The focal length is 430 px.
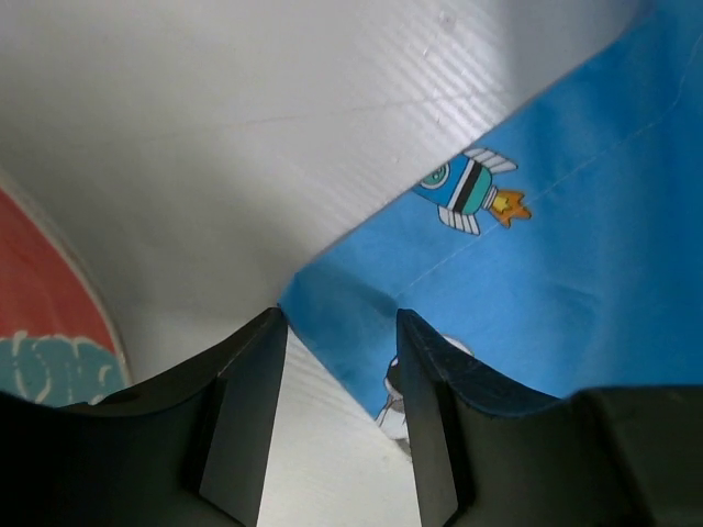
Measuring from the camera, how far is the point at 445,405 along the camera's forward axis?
0.245 feet

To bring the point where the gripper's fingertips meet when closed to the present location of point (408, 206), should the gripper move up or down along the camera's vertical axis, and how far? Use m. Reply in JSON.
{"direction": "up", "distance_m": 0.036}

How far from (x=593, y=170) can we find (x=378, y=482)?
0.14 metres

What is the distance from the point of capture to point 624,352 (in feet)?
0.53

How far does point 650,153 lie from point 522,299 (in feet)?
0.20

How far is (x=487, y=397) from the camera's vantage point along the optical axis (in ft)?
0.24

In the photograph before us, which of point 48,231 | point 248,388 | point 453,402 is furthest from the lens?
point 48,231

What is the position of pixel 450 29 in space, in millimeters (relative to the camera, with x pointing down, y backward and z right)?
(-68, -120, 27)

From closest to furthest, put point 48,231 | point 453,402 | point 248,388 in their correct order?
point 453,402, point 248,388, point 48,231

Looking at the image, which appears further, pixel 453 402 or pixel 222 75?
pixel 222 75

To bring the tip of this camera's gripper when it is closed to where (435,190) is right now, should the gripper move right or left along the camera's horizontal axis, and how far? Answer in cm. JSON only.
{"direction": "right", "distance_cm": 3.1}

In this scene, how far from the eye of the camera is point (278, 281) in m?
0.14

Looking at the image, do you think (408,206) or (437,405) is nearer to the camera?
(437,405)

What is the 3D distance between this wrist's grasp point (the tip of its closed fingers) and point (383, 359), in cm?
2.5

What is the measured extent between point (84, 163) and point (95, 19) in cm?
3.8

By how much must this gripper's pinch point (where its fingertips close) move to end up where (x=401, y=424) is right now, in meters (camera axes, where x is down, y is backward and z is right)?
(0.045, -0.019, 0.024)

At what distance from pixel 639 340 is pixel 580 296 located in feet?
0.11

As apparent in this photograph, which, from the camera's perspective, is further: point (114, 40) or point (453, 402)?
point (114, 40)

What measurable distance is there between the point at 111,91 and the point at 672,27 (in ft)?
0.53

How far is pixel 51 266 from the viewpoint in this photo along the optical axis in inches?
4.77

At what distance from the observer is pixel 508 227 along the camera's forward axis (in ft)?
0.47

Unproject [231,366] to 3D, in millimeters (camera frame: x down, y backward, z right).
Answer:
(21, -93, -27)

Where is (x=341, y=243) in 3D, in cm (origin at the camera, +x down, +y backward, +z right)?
(-0.9, -13.9, -0.4)

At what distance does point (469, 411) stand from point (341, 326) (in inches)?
3.63

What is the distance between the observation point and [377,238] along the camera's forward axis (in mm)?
140

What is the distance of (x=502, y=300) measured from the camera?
0.15 meters

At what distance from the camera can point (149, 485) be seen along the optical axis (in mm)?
59
